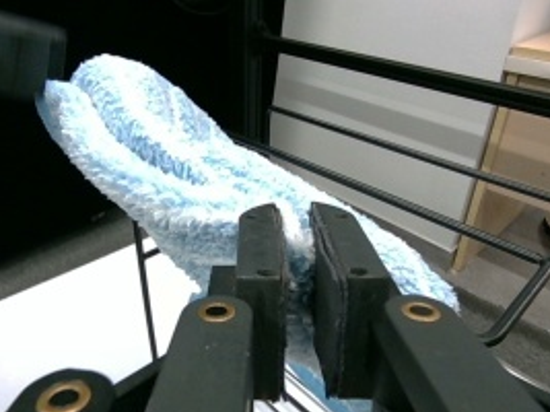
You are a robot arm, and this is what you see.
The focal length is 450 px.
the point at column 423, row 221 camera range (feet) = 5.1
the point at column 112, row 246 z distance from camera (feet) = 5.3
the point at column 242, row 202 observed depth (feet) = 0.4
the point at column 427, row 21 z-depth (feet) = 4.3
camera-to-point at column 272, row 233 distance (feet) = 0.3
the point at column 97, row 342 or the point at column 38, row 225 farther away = point at column 38, row 225
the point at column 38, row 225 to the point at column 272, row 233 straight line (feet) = 5.4
